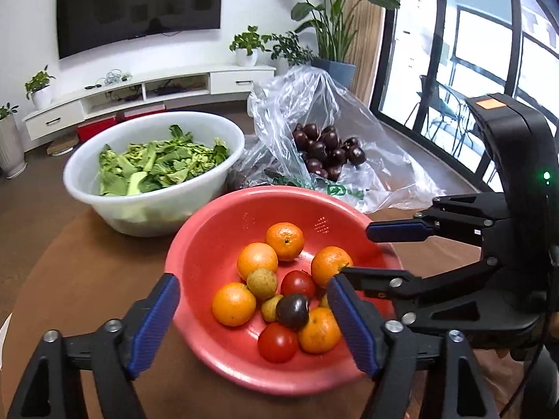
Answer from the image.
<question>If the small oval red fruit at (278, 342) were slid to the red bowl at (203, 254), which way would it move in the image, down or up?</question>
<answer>Up.</answer>
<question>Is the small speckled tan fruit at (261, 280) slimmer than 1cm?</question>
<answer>No.</answer>
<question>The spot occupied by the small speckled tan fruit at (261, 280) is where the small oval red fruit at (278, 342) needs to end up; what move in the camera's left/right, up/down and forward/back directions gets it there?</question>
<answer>1.2cm to the left, 4.3cm up and 2.4cm forward.</answer>
